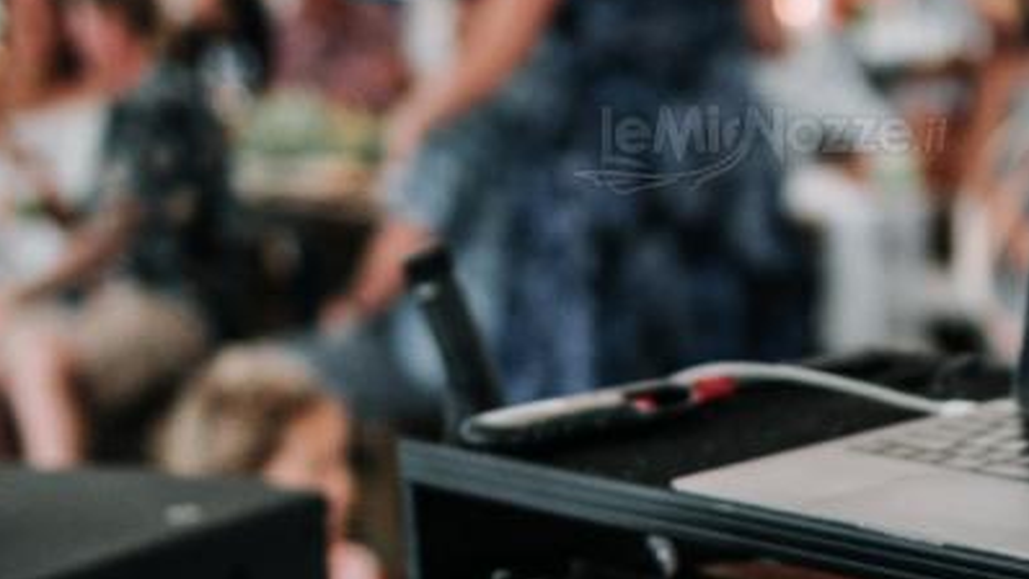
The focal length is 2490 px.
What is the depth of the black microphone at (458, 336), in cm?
133.2
